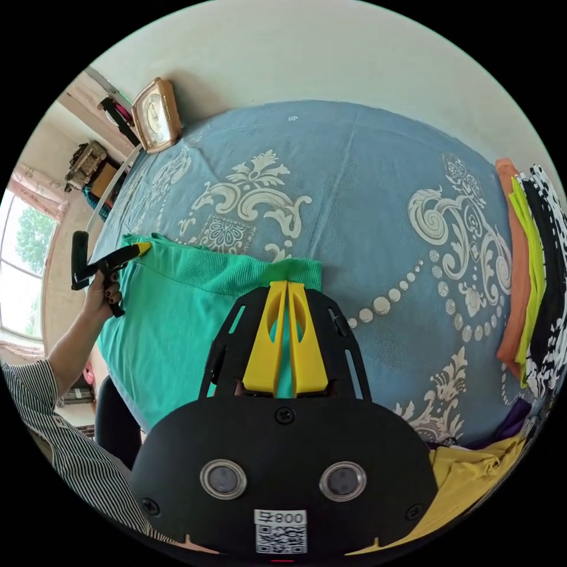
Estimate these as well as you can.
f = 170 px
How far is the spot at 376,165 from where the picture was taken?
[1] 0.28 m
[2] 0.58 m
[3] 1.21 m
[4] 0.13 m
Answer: 1
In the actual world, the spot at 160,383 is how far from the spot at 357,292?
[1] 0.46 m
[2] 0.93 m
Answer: 1
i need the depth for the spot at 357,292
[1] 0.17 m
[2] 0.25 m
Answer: 2
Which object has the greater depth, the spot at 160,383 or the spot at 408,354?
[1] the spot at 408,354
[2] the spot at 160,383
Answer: 2
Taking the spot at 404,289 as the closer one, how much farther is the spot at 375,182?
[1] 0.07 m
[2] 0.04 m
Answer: 2
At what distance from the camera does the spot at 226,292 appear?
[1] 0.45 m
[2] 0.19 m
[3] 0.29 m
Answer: 3
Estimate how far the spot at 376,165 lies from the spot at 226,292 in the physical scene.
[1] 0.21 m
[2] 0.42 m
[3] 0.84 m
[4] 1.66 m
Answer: 2
